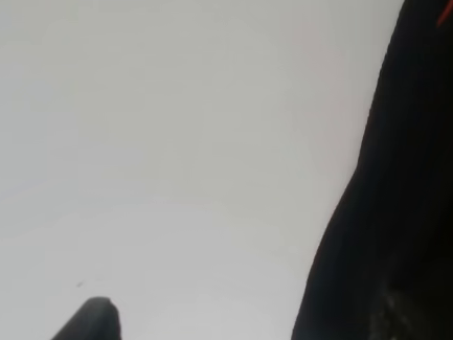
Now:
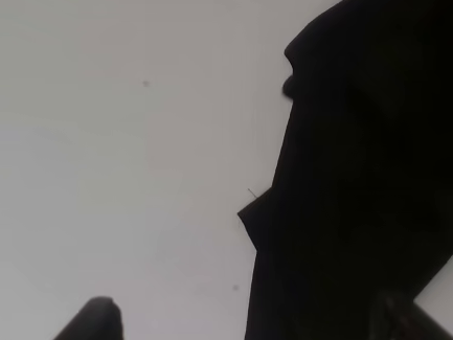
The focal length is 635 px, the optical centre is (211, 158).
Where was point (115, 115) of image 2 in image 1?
[238, 29]
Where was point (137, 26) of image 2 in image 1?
out of view
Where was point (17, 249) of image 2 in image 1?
[154, 253]
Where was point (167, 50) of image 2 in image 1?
out of view
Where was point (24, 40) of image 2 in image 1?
out of view
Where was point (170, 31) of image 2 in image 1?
out of view
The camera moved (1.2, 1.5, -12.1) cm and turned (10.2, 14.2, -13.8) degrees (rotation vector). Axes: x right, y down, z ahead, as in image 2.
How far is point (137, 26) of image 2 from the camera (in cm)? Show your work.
In image 1: out of view, so can't triangulate
Depth by eye ≈ 36.1 cm
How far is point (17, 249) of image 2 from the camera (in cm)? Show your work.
In image 1: (154, 253)
Lens distortion: small
Without the rotation = (154, 253) rotated by (-10.2, -14.2, 13.8) degrees = (-55, 344)
Shift in y = 344 − 249 = 95 px
Pixels from centre = 344 − 158 = 186 px
Depth = (focal length × move down − pixels from centre × move ahead) / shift = (635 × 1.5 − 186 × (-12.1)) / 95 = (952.5 − (-2250.6)) / 95 = 3203.1 / 95 = 33.7 cm
